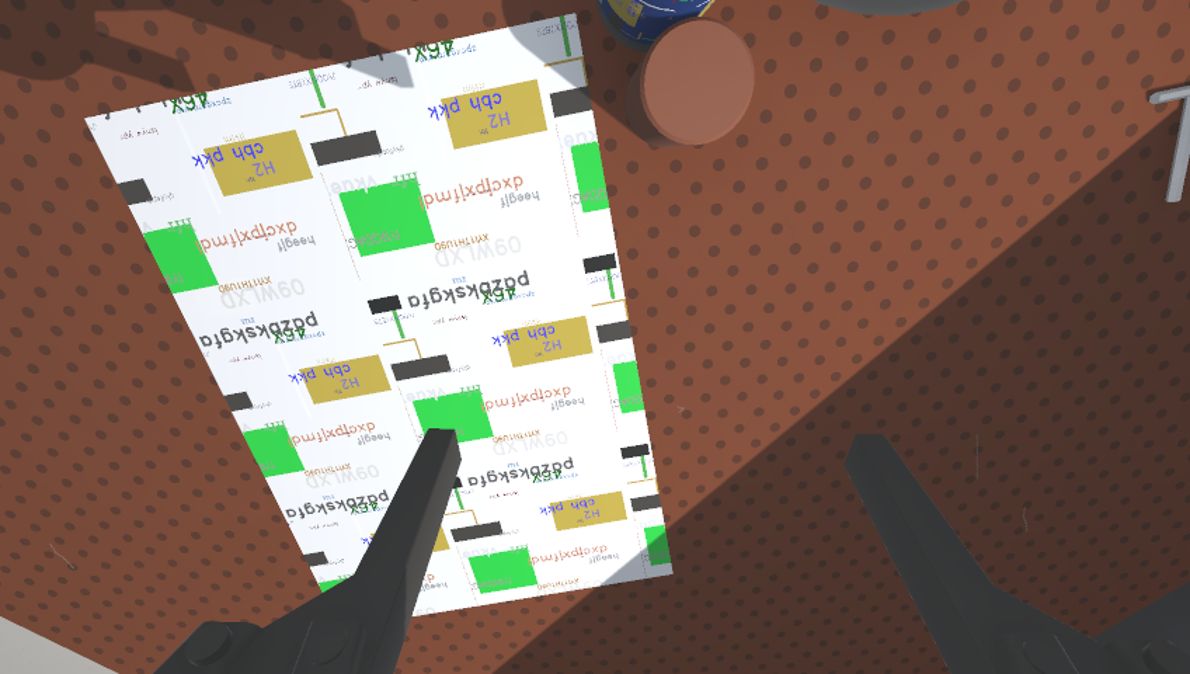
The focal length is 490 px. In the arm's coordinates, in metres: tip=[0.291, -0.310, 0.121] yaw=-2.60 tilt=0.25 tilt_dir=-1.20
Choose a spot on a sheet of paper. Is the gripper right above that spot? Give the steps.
Sheet of paper: pixel (414, 302)
Where the gripper would land: (612, 277)
Offset right in the image ≈ -0.096 m
Offset up in the image ≈ -0.011 m
Image right, in the arm's axes = (cos(yaw), sin(yaw)) = (cos(-2.60), sin(-2.60)) = (-0.857, -0.516)
Image up, in the arm's axes = (-sin(yaw), cos(yaw)) = (0.516, -0.857)
Move = offset right · image right + offset up · image up = -0.096 · (-0.857, -0.516) + (-0.011) · (0.516, -0.857) = (0.077, 0.059) m
Goal = tip + move = (0.291, -0.310) + (0.077, 0.059) = (0.368, -0.251) m
Distance to move = √(0.077² + 0.059²) = 0.097 m
Lined up (within 0.02 m)? 0.097 ≥ 0.02, so no
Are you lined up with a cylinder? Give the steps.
Cylinder: pixel (691, 84)
Where the gripper would land: (612, 277)
Offset right in the image ≈ 0.020 m
Offset up in the image ≈ 0.076 m
Image right, in the arm's axes = (cos(yaw), sin(yaw)) = (cos(-2.60), sin(-2.60)) = (-0.857, -0.516)
Image up, in the arm's axes = (-sin(yaw), cos(yaw)) = (0.516, -0.857)
Move = offset right · image right + offset up · image up = 0.020 · (-0.857, -0.516) + 0.076 · (0.516, -0.857) = (0.022, -0.075) m
Goal = tip + move = (0.291, -0.310) + (0.022, -0.075) = (0.313, -0.385) m
Distance to move = √(0.022² + (-0.075)²) = 0.078 m
Lined up (within 0.02 m)? 0.078 ≥ 0.02, so no
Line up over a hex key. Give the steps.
Hex key: pixel (1180, 143)
Where the gripper would land: (612, 277)
Offset right in the image ≈ 0.250 m
Offset up in the image ≈ 0.059 m
Image right, in the arm's axes = (cos(yaw), sin(yaw)) = (cos(-2.60), sin(-2.60)) = (-0.857, -0.516)
Image up, in the arm's axes = (-sin(yaw), cos(yaw)) = (0.516, -0.857)
Move = offset right · image right + offset up · image up = 0.250 · (-0.857, -0.516) + 0.059 · (0.516, -0.857) = (-0.184, -0.180) m
Goal = tip + move = (0.291, -0.310) + (-0.184, -0.180) = (0.107, -0.490) m
Distance to move = √((-0.184)² + (-0.180)²) = 0.257 m
Lined up before moving (within 0.02 m)? 0.257 ≥ 0.02, so no
